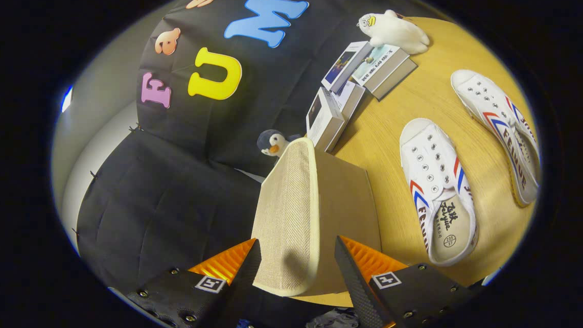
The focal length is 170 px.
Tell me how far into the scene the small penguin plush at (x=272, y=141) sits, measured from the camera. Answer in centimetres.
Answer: 57.3 cm
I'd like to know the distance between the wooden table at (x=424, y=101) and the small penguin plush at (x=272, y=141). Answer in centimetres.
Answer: 47.5 cm
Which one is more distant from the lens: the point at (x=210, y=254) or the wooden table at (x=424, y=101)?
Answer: The point at (x=210, y=254)
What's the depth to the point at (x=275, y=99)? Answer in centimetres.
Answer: 82.6 cm
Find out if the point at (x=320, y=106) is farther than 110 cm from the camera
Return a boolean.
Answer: False
